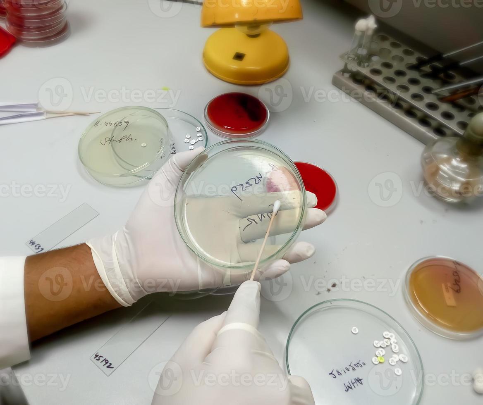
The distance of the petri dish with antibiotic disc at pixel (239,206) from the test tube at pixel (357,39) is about 30.0 cm.
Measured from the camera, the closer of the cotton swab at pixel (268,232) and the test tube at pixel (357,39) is the cotton swab.
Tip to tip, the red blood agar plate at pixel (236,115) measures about 8.0 cm.
